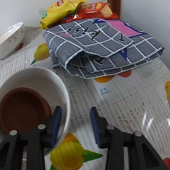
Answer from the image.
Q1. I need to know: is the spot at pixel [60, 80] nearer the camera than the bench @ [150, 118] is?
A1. yes

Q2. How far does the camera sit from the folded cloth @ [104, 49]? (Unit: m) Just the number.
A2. 0.173

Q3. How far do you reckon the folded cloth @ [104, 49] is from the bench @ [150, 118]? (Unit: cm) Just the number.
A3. 15.4

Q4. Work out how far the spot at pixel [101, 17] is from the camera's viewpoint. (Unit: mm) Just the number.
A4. 246

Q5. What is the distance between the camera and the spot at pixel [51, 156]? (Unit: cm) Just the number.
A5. 10.6

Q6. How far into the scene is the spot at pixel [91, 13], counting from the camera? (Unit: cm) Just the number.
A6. 24.7

